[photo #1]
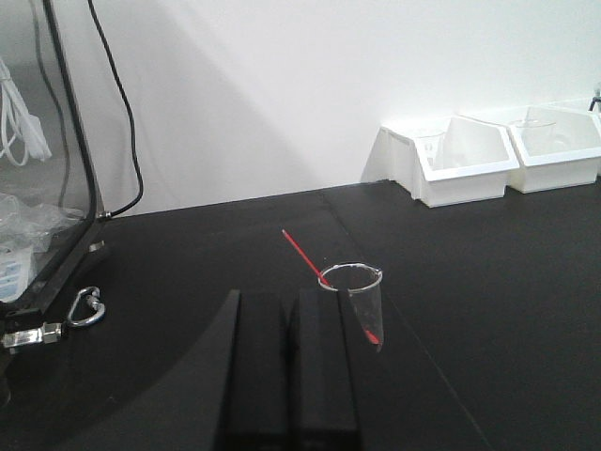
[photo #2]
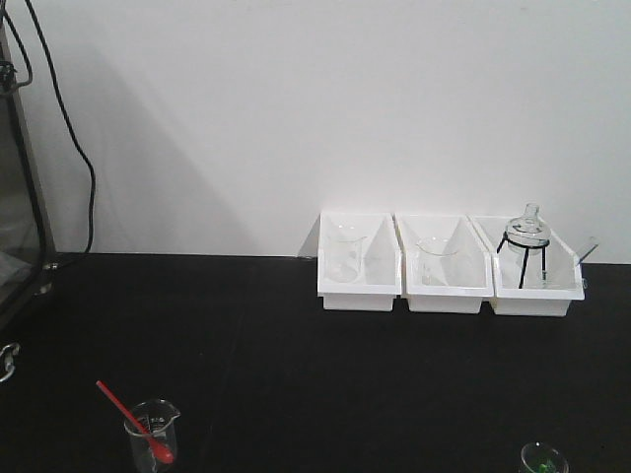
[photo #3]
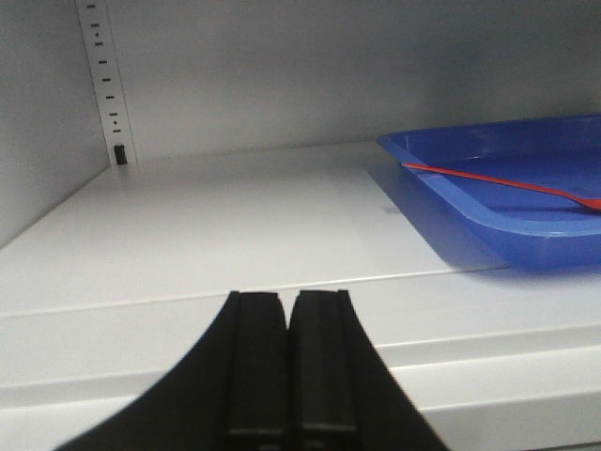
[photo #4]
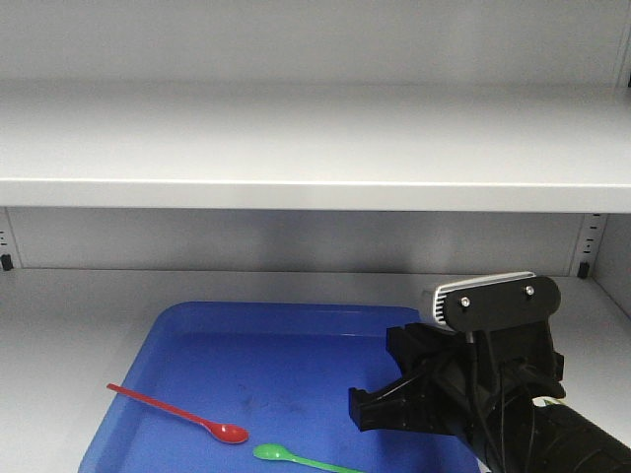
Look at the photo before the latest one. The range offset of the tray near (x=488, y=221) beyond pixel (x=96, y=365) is 4 centimetres.
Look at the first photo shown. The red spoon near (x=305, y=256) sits 65 centimetres from the camera.
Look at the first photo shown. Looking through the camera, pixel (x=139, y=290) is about 60 centimetres away.
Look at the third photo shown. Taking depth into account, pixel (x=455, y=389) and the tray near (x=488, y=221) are 9 centimetres apart.
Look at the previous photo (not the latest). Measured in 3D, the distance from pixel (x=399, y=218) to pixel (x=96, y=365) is 21 centimetres.
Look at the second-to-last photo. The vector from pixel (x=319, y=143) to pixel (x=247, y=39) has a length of 15 centimetres.
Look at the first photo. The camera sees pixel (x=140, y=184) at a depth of 81 centimetres.
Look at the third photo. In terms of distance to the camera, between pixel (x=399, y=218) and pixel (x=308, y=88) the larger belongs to pixel (x=308, y=88).
